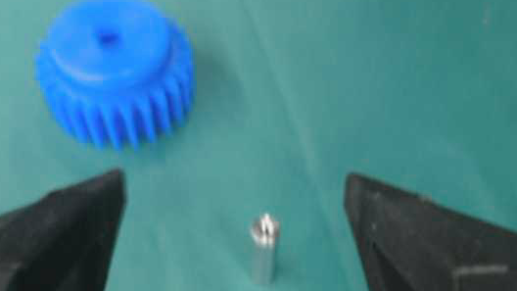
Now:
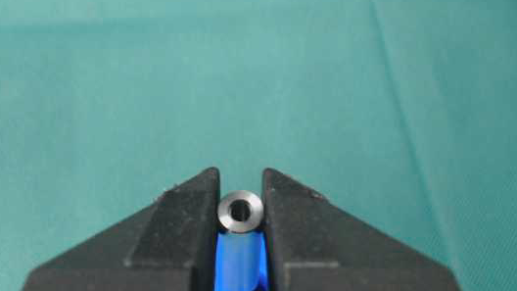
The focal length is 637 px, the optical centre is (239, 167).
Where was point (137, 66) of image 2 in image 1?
out of view
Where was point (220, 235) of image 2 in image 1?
moved
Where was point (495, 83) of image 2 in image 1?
out of view
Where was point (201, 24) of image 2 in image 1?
out of view
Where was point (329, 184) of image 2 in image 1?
[177, 6]
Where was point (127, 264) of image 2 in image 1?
on the gripper
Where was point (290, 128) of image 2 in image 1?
out of view
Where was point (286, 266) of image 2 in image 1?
on the gripper
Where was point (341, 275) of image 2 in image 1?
on the gripper
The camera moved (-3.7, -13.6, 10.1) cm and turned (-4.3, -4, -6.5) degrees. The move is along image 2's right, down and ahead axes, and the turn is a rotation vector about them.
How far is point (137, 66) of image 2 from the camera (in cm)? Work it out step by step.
Same point in image 1: out of view, so can't triangulate
Depth by eye ≈ 31.1 cm
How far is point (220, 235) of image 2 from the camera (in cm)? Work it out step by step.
Same point in image 1: it moved, so can't triangulate
Depth by eye ≈ 14.3 cm
